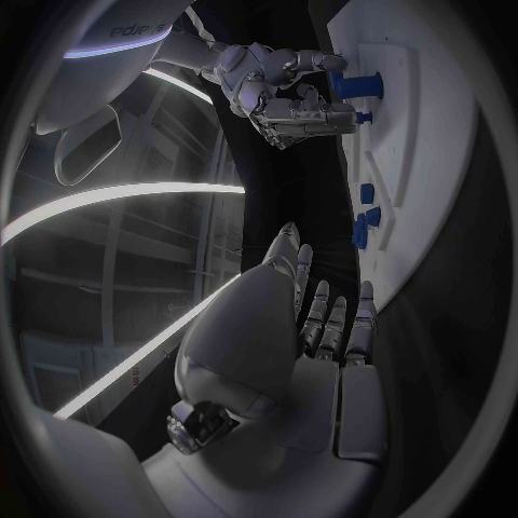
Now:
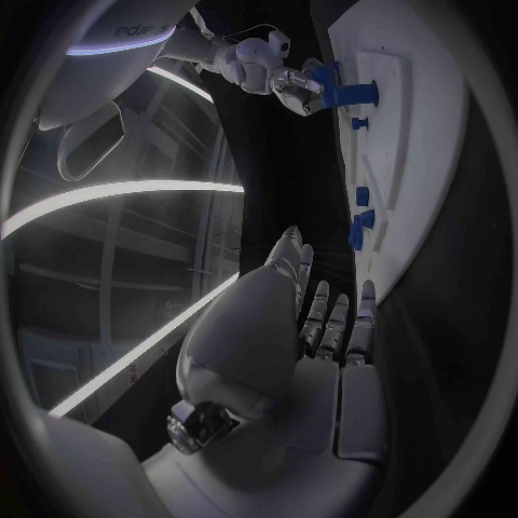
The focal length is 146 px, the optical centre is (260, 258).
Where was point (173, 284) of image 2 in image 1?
[175, 286]
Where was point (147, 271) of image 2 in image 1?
[148, 274]
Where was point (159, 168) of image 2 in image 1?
[159, 171]
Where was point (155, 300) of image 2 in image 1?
[157, 303]
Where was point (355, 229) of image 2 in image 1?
[360, 227]
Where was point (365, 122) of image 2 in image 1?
[369, 116]
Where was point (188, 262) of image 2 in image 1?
[189, 264]
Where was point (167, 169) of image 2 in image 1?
[168, 172]
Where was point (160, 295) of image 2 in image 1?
[162, 297]
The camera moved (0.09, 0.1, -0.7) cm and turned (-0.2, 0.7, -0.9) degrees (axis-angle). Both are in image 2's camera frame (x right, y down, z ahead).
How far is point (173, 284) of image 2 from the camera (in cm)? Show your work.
In image 1: (175, 286)
Lens distortion: too large to triangulate
Estimated depth ~ 221.3 cm
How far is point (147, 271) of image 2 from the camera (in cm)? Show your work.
In image 1: (148, 274)
Lens distortion: too large to triangulate
Estimated depth ~ 179.7 cm
